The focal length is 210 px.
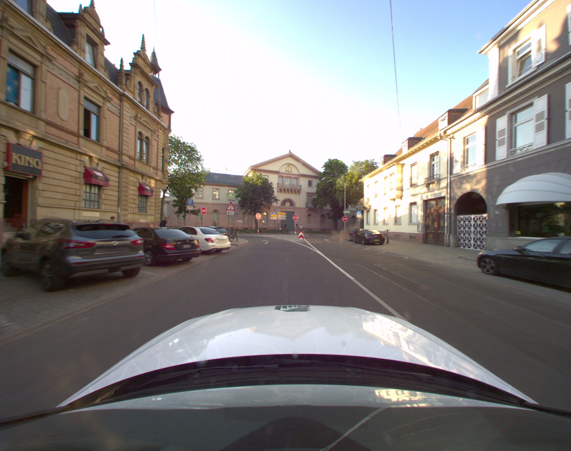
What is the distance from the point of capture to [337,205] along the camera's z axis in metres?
44.5

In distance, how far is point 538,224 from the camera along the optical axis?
33.3ft

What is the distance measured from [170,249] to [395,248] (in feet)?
45.8

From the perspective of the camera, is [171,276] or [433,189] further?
[433,189]

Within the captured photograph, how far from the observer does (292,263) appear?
28.9 ft

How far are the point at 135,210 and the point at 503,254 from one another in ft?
68.0

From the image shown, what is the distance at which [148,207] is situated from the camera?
17771 millimetres

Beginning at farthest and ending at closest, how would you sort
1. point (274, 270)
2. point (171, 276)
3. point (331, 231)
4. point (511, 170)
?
point (331, 231)
point (511, 170)
point (274, 270)
point (171, 276)

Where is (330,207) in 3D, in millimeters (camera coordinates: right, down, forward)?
(10093, -3984, 53243)

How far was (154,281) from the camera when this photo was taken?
590 centimetres

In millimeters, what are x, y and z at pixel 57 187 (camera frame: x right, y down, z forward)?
(-11676, -1847, 10741)

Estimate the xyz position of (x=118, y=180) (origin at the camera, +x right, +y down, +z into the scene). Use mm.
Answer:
(-11695, -2964, 14632)

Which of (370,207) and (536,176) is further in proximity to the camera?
(370,207)

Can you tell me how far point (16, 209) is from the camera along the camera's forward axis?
405 inches

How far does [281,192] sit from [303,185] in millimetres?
5849

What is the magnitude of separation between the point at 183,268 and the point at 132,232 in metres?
2.71

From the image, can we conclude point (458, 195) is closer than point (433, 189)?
Yes

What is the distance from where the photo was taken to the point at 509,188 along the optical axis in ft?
33.1

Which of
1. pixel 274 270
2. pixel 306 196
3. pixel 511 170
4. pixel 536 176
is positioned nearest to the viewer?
pixel 274 270

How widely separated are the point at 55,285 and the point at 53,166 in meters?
9.72

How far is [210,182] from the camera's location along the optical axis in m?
42.3

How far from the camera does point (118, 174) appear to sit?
47.8 feet

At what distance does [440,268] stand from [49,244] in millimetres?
11808
